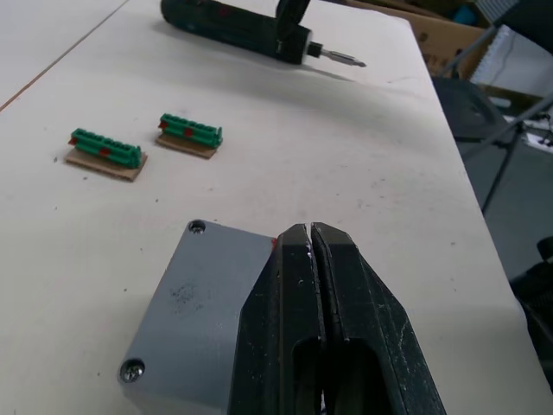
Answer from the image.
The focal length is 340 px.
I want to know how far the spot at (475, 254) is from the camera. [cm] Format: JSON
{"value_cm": 24.4}
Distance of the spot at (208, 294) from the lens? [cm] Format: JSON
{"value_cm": 13.2}
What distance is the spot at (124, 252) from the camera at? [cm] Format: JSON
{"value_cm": 19.8}
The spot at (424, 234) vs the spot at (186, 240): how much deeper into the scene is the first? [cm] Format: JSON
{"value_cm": 10.2}
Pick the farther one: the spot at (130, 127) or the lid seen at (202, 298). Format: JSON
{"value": "spot at (130, 127)"}
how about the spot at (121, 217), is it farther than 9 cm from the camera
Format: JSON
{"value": true}
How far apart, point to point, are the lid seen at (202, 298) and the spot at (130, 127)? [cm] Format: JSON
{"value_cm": 19.5}
